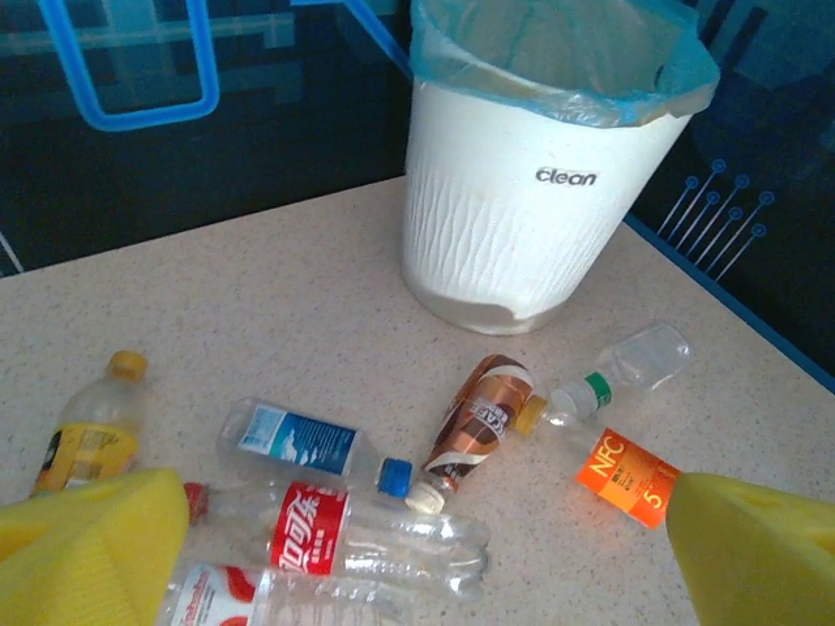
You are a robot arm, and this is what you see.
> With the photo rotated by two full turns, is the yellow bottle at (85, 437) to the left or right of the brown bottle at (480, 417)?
Left.
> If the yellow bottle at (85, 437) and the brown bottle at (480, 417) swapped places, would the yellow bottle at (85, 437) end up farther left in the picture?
No.
